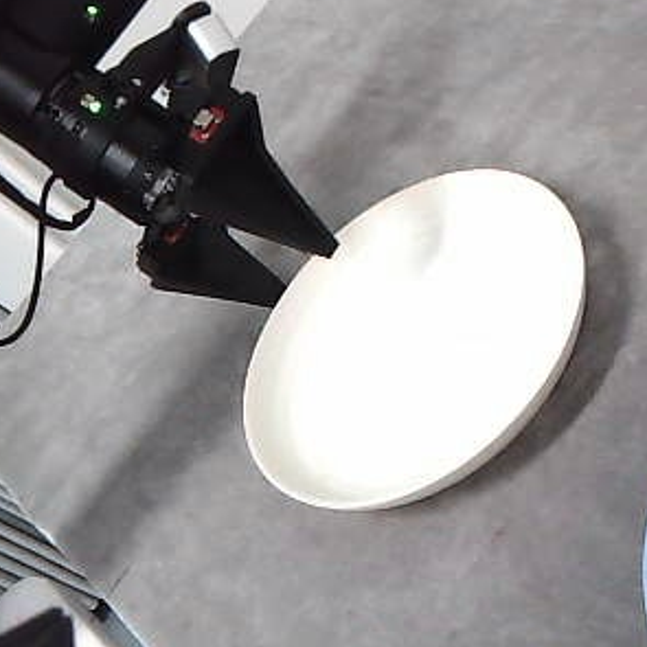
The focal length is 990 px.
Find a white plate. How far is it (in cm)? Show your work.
Pixel: (413, 347)
Opposite edges: (275, 485), (560, 200)
Size in the image = √((560 - 275)² + (485 - 200)²) = 403 px
Physical size ≈ 19.5 cm
Depth = focal length × physical size / size in the image = 990 × 19.5 / 403 = 47.9 cm
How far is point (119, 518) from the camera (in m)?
0.576
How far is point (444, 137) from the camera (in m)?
0.593
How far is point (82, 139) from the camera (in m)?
0.440
